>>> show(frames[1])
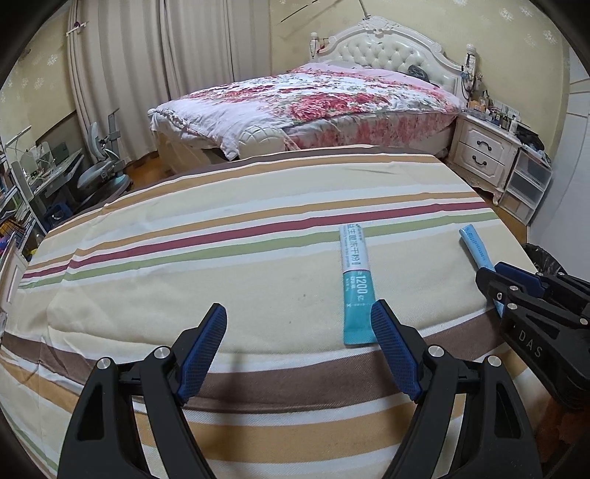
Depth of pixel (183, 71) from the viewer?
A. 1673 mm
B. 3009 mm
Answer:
A.
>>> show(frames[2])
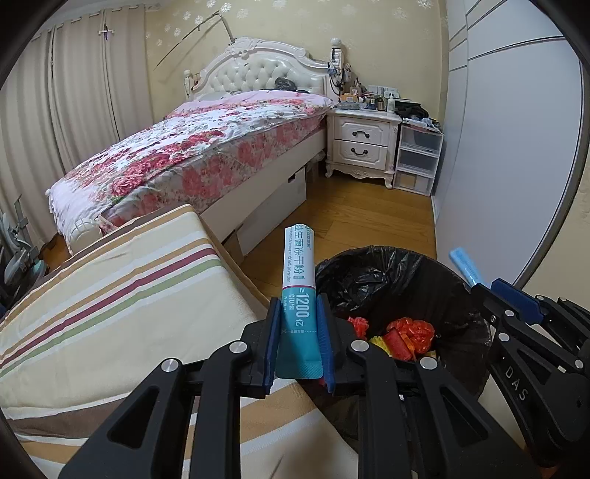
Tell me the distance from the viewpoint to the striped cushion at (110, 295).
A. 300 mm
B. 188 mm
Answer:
B.
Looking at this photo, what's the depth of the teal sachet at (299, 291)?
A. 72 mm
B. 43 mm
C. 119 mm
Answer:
C.
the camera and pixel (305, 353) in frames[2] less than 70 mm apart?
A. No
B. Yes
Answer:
A.
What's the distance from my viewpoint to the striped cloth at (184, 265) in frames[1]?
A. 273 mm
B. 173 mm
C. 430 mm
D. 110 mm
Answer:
B.
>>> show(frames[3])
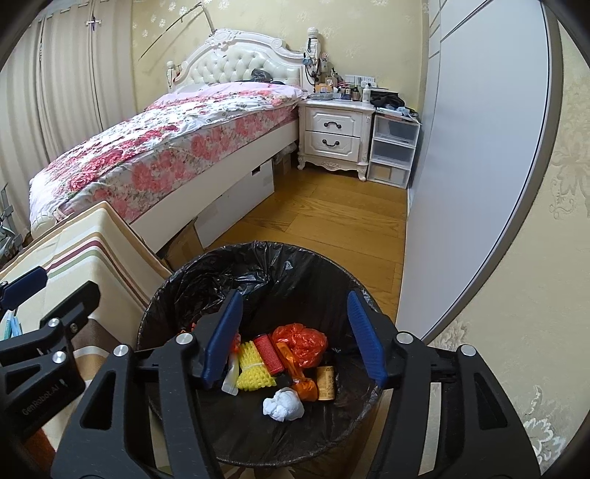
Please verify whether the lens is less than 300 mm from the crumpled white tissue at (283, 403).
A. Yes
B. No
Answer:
A.
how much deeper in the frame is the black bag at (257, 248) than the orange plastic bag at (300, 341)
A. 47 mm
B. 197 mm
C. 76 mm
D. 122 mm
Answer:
A.
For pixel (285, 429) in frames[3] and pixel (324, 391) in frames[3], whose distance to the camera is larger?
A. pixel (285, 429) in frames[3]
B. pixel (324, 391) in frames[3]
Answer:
B.
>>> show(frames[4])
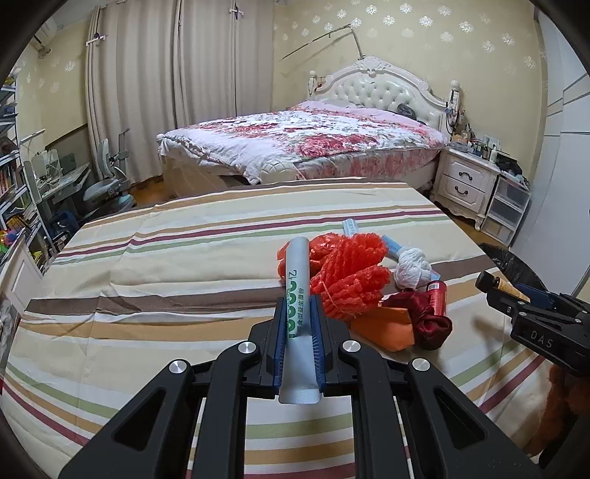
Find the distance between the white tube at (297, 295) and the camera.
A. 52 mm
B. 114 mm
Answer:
B.
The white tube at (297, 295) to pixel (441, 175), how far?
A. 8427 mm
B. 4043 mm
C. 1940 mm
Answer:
C.
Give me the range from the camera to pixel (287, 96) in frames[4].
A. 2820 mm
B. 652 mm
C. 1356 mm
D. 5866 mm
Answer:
A.
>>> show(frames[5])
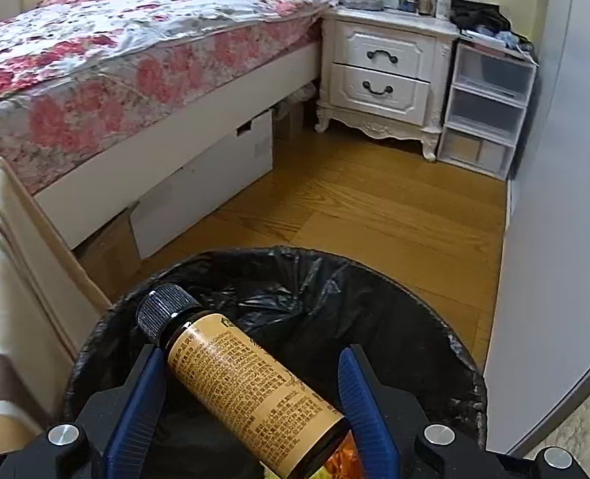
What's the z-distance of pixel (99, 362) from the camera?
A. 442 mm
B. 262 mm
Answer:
B.
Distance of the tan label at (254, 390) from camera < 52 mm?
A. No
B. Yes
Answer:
A.
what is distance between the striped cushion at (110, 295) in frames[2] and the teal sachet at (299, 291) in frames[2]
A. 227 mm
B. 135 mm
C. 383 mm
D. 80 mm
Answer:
A.
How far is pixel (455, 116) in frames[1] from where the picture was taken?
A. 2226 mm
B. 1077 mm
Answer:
B.
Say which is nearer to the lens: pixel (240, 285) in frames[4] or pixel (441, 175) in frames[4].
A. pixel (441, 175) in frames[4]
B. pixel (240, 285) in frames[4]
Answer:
B.
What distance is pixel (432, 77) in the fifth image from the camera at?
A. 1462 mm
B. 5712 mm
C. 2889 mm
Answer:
A.
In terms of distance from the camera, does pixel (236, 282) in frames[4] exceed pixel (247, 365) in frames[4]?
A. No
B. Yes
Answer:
B.
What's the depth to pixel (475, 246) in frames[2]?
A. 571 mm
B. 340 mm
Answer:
A.
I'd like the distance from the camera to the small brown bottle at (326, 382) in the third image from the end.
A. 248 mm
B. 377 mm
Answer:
A.
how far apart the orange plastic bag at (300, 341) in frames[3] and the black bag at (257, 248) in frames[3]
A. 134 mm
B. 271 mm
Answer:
A.
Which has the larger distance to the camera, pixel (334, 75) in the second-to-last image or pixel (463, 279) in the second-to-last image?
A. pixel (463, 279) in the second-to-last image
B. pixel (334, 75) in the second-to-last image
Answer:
B.
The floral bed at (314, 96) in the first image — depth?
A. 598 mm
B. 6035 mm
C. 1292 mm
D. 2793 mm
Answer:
A.
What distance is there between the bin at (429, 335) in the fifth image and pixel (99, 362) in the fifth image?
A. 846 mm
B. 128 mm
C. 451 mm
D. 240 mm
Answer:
D.
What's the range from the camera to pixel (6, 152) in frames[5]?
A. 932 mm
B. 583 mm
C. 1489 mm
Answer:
B.
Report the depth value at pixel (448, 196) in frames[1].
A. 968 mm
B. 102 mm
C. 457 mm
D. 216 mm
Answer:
D.
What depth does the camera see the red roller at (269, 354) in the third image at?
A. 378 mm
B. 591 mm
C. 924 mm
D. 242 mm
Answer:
D.
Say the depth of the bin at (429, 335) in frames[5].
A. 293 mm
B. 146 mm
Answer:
A.
